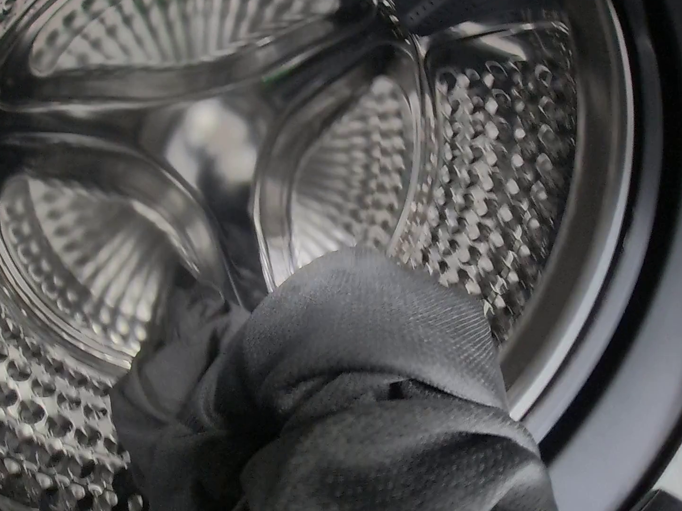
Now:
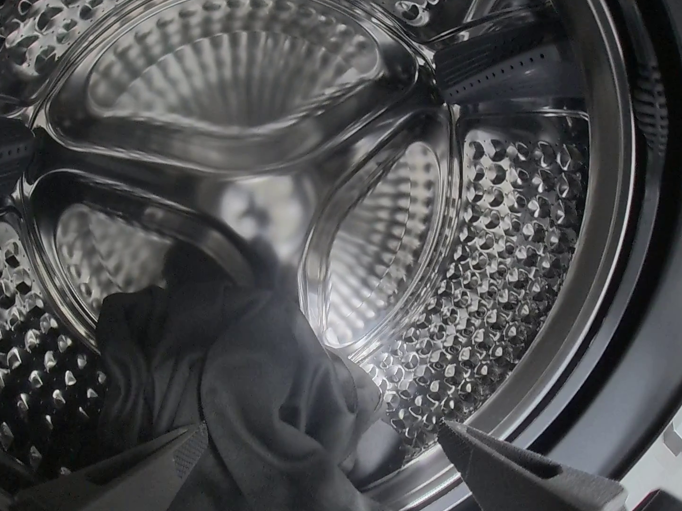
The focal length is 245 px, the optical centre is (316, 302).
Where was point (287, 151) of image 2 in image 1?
[232, 74]
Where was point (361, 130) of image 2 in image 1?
[315, 56]
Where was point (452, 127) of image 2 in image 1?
[419, 62]
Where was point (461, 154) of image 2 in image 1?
[433, 91]
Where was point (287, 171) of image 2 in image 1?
[234, 94]
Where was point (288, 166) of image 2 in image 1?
[234, 89]
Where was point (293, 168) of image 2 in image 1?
[240, 90]
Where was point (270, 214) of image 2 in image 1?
[218, 146]
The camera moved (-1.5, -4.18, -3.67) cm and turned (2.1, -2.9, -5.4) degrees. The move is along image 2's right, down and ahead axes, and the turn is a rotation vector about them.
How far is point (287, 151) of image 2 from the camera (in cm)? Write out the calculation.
Same point in image 1: (232, 74)
Lens distortion: too large to triangulate
Estimated depth ≈ 18.2 cm
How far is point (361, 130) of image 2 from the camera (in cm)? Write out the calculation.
Same point in image 1: (315, 56)
Lens distortion: too large to triangulate
Estimated depth ≈ 19.5 cm
